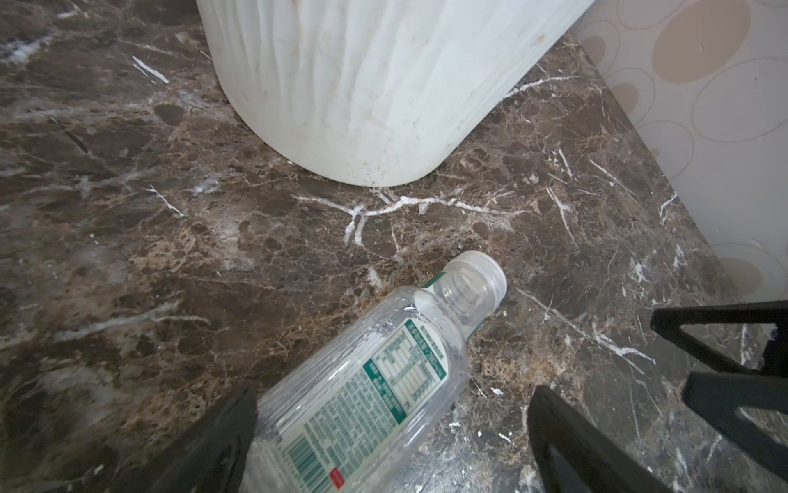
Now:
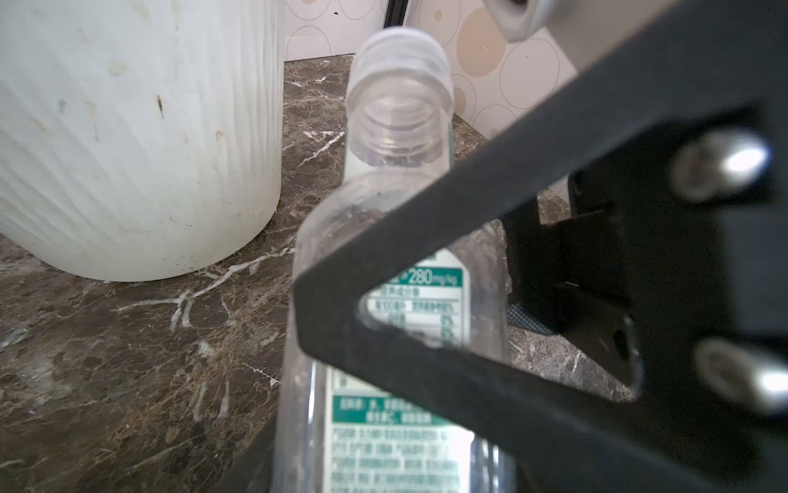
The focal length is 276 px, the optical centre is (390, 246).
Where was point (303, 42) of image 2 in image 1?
out of view
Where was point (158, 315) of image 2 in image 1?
[333, 220]
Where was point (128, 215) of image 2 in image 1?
[390, 101]
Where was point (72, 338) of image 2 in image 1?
[256, 210]
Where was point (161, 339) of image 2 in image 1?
[334, 248]
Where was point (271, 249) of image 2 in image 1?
[440, 193]
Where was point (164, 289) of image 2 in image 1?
[341, 194]
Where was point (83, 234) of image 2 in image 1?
[330, 104]
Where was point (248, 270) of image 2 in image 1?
[417, 208]
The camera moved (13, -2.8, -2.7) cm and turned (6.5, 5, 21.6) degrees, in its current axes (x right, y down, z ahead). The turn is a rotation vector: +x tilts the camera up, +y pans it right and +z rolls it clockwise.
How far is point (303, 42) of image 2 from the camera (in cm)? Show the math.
Match in image 1: out of view, so can't triangulate
Depth ≈ 52.9 cm
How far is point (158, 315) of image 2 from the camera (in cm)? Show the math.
Match in image 1: (333, 220)
Lens distortion: small
Without the rotation = (333, 220) rotated by (-6.5, -5, -21.6) degrees = (308, 278)
Shift in x = 308 - 158 = 150 px
Pixels from centre = 308 - 390 = -82 px
Depth = (focal length · move right - pixels from centre · move ahead) / shift = (276 · 13 - (-82) · (-2.7)) / 150 = (3588 - 221.4) / 150 = 3366.6 / 150 = 22.4 cm
